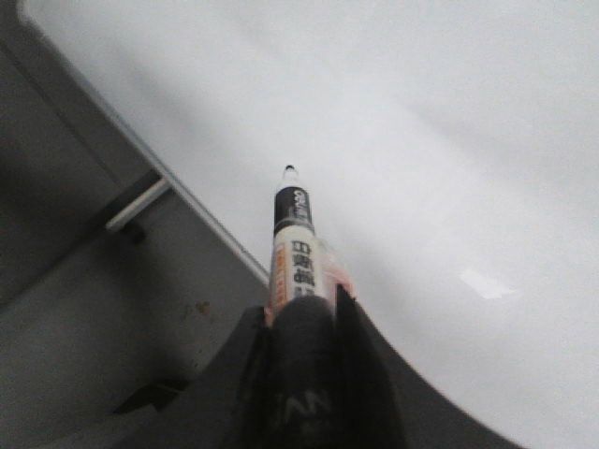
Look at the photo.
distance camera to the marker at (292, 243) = 5.6 inches
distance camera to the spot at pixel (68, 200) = 48.0 inches
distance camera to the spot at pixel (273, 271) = 5.4 inches
